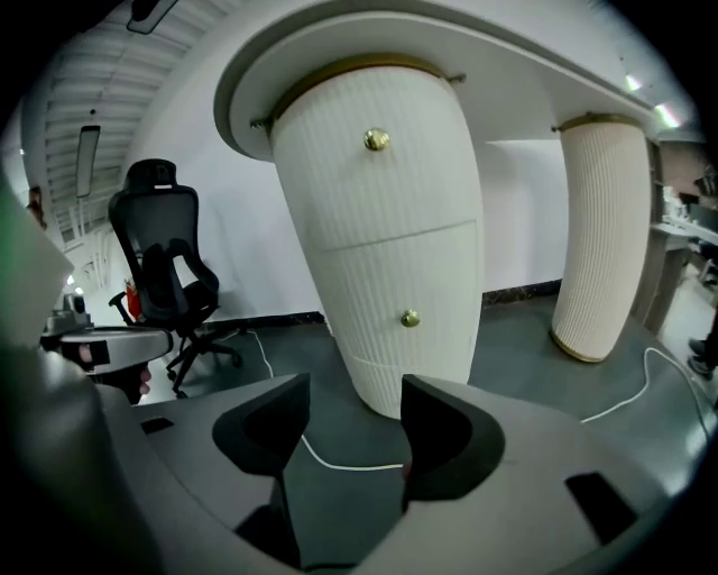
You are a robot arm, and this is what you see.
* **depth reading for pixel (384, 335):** 27.0 centimetres.
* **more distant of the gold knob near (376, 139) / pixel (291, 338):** Pixel (291, 338).
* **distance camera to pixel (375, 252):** 21.0 centimetres.
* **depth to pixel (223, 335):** 114.0 centimetres.
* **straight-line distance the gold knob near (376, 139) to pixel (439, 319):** 24.7 centimetres.
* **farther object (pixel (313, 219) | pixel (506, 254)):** Pixel (506, 254).
